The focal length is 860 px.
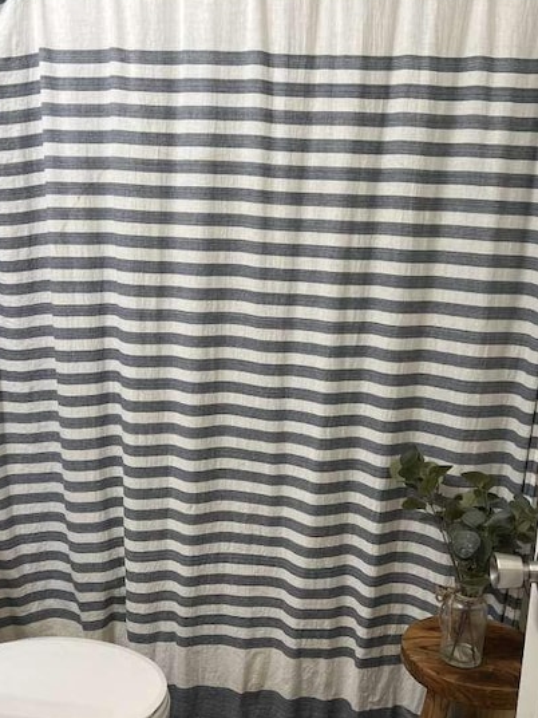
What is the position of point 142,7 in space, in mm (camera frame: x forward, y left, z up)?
(1813, 261, 721)

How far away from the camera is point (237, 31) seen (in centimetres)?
180

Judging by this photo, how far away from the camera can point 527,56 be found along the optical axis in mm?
1751

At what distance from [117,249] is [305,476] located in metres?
0.66

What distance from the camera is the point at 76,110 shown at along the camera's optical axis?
1865 mm

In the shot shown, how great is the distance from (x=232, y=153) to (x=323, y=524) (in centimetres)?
85

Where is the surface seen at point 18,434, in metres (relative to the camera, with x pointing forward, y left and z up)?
(2.04, 0.60, -0.18)

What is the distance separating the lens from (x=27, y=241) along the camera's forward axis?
1947mm

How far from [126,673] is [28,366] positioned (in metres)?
0.74

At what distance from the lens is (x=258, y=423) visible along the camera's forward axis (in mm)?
1947

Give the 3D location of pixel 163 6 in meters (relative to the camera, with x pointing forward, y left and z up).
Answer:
(1.81, 0.22, 0.72)

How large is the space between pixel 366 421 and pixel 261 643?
0.62 m

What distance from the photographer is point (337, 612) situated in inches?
79.4

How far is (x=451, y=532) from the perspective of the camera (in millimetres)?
1707

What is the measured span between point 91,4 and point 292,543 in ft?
4.09

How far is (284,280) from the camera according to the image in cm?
189

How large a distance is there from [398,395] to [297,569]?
0.47 metres

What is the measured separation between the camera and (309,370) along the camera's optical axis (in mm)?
1910
